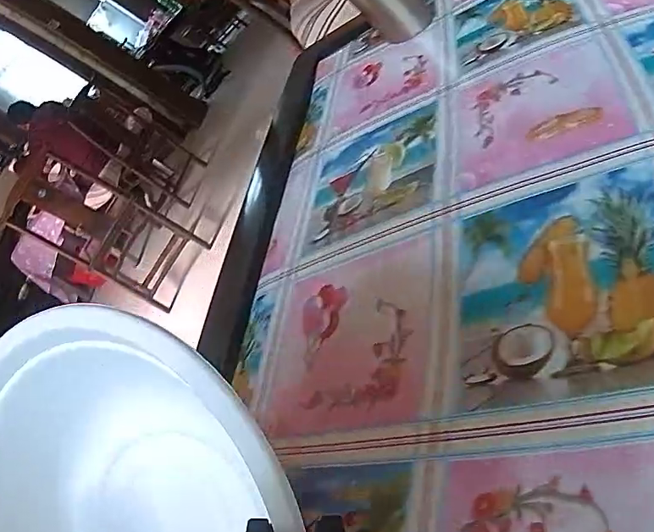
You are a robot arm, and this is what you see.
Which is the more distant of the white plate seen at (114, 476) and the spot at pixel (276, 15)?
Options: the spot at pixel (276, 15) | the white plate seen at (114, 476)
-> the spot at pixel (276, 15)
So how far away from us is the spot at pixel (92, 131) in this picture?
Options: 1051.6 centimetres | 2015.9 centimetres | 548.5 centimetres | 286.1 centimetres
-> 286.1 centimetres
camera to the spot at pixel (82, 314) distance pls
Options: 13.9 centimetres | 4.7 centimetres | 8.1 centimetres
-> 13.9 centimetres
